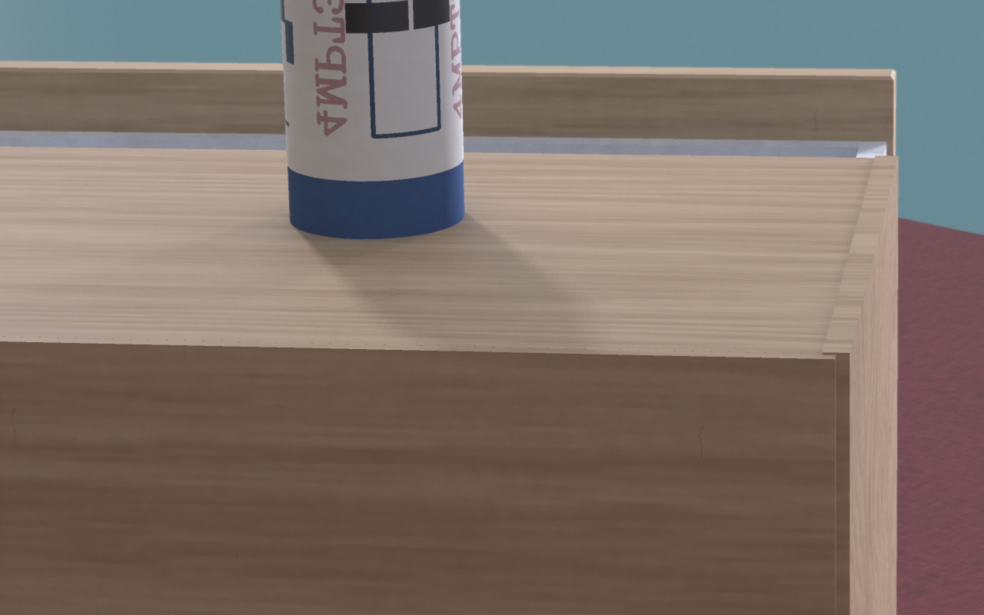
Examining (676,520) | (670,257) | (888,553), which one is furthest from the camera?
(888,553)

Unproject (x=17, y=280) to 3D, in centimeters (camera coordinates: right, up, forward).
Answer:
(-11.5, 0.7, 92.6)

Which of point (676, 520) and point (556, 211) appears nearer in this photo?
point (676, 520)

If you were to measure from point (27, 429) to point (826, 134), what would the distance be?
0.368 meters

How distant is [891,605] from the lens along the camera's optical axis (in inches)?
40.76

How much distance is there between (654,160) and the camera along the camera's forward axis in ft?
3.380

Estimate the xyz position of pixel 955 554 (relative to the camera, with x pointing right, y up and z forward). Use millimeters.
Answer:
(596, -318, 4899)

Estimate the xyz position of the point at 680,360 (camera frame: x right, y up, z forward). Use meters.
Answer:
(0.042, -0.012, 0.850)

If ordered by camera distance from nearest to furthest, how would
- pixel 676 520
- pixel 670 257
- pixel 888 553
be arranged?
pixel 676 520, pixel 670 257, pixel 888 553

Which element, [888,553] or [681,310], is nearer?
[681,310]

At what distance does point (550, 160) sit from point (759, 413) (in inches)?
7.81

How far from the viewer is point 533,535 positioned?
0.867m

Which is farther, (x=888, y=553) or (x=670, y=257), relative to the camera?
(x=888, y=553)

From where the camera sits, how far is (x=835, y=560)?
0.858 m

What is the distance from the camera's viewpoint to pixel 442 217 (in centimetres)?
96.2

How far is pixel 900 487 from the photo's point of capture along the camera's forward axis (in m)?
5.167

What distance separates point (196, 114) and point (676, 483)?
0.382 metres

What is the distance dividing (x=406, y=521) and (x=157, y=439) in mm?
60

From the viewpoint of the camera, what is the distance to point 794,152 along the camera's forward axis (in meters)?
1.165

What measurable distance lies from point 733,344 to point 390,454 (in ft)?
0.268

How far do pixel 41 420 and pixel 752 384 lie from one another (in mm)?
165

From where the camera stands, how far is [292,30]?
3.124 ft

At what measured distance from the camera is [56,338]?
876mm
